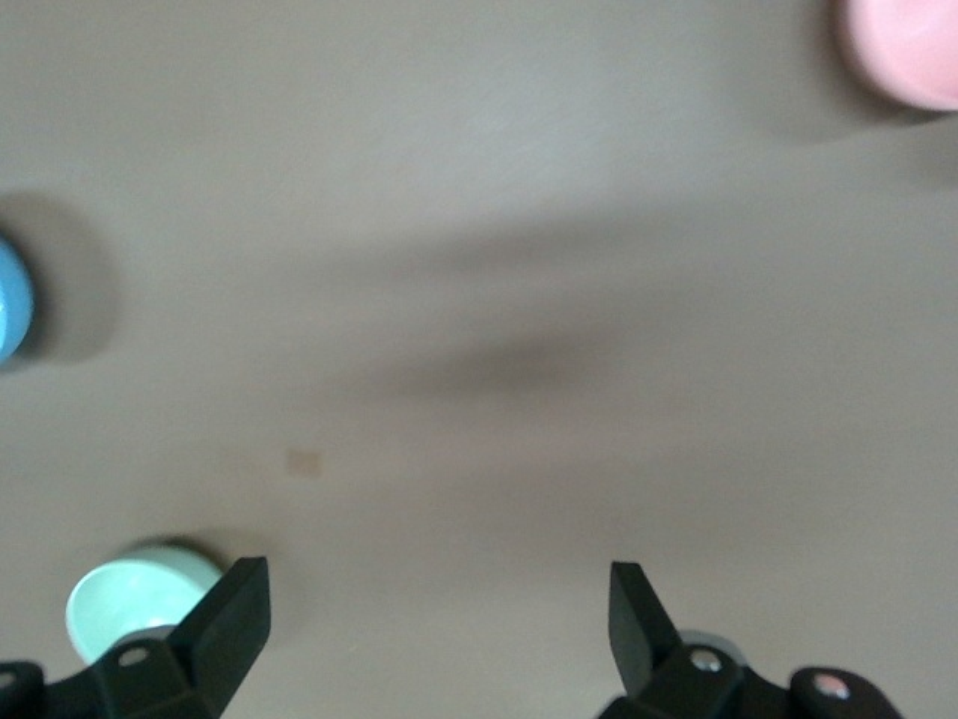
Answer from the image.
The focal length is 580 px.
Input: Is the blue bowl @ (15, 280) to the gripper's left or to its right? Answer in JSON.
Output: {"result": "left"}
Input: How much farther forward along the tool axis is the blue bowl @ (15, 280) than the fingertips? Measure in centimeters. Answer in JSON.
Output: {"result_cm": 27.8}
